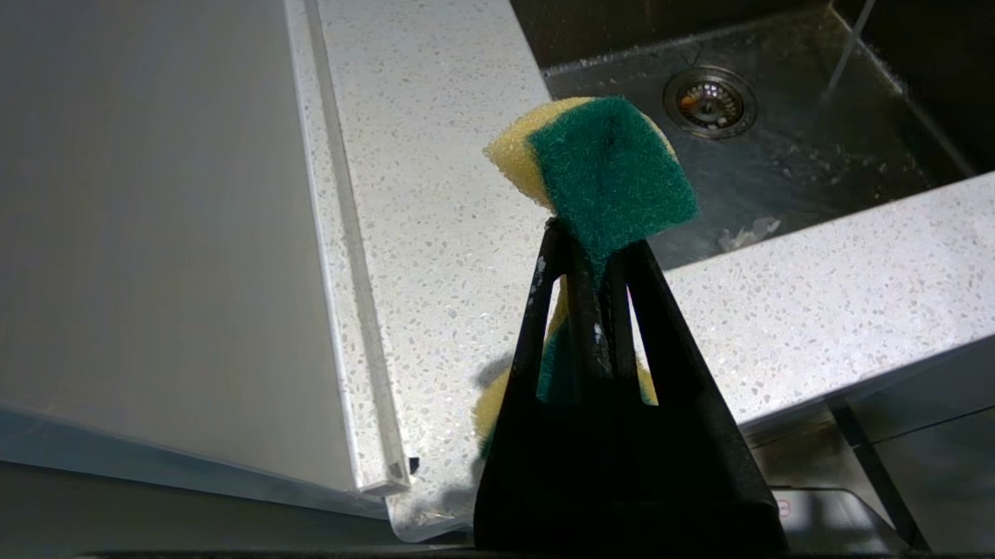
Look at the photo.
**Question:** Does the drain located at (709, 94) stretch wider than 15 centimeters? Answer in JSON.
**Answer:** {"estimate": false}

